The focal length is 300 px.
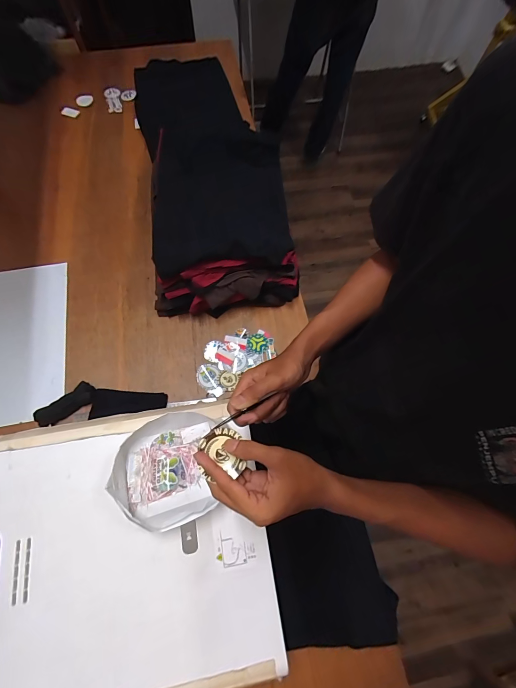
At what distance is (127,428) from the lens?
0.523m

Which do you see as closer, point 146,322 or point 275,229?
point 146,322

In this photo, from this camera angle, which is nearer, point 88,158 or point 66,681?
point 66,681

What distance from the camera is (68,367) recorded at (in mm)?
713

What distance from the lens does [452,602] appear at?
123.3cm

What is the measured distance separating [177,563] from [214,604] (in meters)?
0.080

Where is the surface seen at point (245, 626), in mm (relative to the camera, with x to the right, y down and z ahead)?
(-18, 415, 442)

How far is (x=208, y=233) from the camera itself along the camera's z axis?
88.4 cm

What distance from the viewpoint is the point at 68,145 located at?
3.292 ft

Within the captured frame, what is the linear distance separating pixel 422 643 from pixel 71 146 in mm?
2215

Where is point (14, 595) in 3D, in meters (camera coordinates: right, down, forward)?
(-0.354, 0.367, 0.438)

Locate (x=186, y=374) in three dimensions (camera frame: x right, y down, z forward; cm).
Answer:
(-17.3, 7.5, 72.9)

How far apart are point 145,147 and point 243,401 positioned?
3.318 ft

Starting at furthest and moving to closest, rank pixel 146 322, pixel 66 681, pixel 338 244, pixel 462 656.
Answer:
pixel 338 244 > pixel 462 656 > pixel 146 322 > pixel 66 681

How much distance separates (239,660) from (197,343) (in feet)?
1.885

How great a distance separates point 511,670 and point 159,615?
1.477m

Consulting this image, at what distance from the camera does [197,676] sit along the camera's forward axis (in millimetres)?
417

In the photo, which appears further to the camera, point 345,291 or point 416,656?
point 416,656

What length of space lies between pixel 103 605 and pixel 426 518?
0.467m

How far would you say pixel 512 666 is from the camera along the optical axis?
1.111 meters

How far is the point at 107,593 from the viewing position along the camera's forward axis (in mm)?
444

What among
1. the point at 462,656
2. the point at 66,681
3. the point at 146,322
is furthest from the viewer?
the point at 462,656

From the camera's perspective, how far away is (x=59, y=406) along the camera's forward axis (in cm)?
66.9
